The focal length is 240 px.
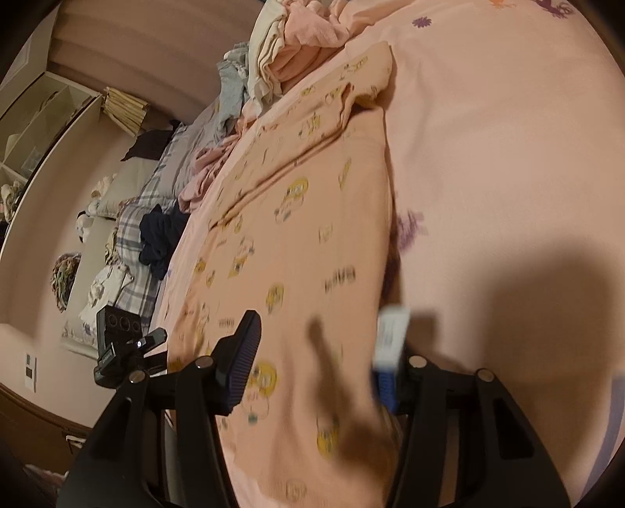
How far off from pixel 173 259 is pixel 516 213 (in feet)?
2.576

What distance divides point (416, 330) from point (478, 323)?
28 millimetres

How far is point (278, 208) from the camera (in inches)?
9.03

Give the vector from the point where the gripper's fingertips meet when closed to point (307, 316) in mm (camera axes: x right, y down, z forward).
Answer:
(-5, 1, 15)

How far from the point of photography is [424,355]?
3.41 inches

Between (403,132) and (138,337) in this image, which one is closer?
(403,132)

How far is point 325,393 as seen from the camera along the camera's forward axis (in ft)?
0.371

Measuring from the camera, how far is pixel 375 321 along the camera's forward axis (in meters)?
0.103

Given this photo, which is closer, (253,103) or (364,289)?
(364,289)

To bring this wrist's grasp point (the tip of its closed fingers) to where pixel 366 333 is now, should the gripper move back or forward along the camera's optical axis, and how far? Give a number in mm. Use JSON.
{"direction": "back", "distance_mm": 25}

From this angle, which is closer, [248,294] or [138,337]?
[248,294]

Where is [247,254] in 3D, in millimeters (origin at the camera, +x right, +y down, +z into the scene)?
(-68, -2, 240)

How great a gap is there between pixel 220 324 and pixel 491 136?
27.4cm

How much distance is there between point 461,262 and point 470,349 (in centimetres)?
3.7

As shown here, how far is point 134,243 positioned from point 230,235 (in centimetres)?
77.9

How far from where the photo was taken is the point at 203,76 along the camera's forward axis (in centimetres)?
103.8

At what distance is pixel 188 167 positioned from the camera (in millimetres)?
842

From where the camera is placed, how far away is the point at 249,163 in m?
0.377

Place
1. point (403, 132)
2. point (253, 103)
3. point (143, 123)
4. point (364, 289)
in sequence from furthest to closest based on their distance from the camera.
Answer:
point (143, 123)
point (253, 103)
point (403, 132)
point (364, 289)

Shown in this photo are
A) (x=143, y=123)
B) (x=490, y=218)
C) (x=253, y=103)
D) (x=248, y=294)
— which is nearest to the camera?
(x=490, y=218)

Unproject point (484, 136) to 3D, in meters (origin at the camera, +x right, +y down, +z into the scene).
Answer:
(0.091, -0.064, 0.092)

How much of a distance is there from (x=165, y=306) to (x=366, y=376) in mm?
629

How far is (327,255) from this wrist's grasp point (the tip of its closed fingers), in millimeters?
42

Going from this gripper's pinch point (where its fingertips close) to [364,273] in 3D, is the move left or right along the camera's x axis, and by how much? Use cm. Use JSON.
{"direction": "right", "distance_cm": 2.4}

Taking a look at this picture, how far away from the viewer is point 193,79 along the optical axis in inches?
41.30

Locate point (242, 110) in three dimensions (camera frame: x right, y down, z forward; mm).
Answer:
(-184, -374, 515)

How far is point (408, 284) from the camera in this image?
0.347 feet
